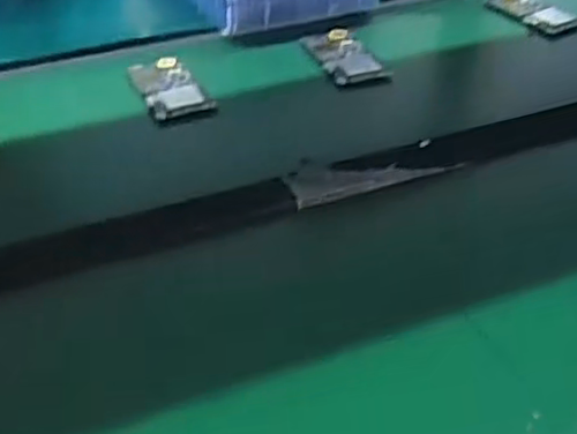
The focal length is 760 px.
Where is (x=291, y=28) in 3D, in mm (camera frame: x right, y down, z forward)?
(3, -233, 950)

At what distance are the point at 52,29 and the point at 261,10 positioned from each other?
1.351 feet

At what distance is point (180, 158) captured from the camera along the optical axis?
79.1 centimetres

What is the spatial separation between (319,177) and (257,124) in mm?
168

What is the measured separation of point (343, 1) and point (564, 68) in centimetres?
36.7

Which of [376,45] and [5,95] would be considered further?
[376,45]

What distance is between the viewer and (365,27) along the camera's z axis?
971mm

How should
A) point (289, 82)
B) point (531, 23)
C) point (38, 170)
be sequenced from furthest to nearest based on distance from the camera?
1. point (531, 23)
2. point (289, 82)
3. point (38, 170)

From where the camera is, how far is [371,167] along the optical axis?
27.17 inches

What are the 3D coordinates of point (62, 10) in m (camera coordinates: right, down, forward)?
(-0.342, -0.313, 1.156)

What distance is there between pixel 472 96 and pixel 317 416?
77.0 centimetres

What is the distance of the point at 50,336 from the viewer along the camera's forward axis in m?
0.574

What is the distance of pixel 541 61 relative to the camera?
1.115 meters

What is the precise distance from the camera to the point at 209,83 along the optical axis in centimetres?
87.3

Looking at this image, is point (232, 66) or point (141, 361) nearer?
point (141, 361)

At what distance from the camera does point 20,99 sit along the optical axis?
84.3cm

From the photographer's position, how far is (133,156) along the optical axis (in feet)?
2.542

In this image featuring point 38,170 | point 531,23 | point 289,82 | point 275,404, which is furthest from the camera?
point 531,23

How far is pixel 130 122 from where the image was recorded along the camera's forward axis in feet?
2.515

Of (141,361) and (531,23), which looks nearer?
(141,361)

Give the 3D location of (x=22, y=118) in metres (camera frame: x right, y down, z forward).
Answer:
(-0.296, -0.110, 0.844)

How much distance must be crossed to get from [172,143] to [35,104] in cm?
18.5

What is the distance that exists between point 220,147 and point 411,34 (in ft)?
1.070
